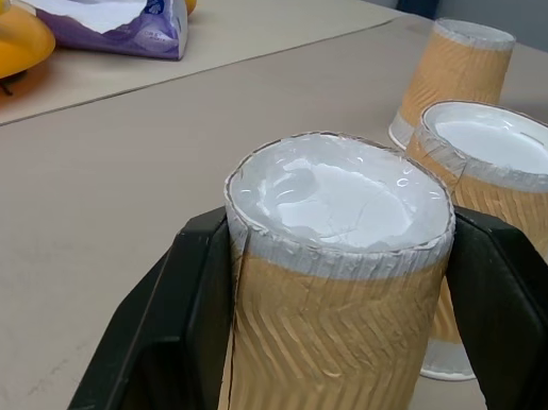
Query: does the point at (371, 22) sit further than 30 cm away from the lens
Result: Yes
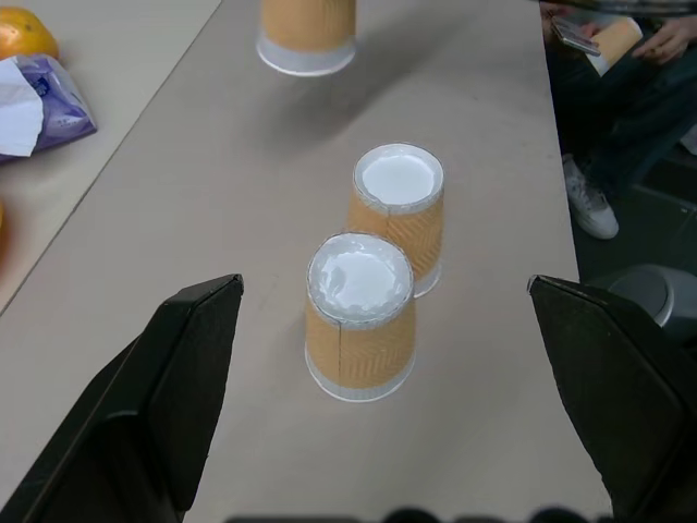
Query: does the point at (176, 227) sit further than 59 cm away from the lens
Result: No
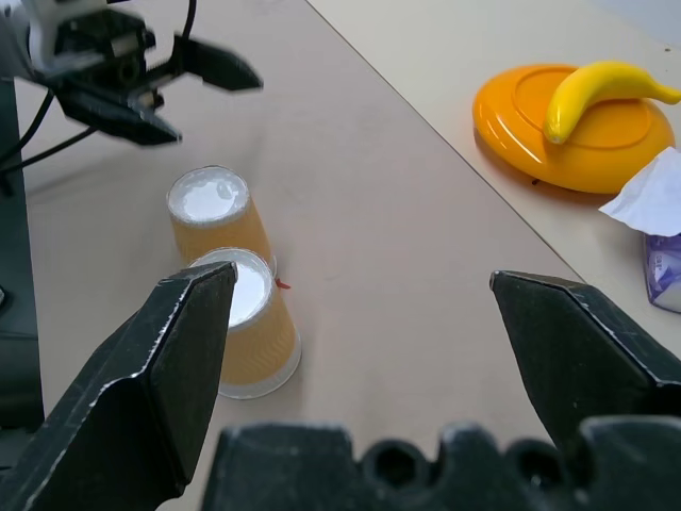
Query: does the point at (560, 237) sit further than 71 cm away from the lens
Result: No
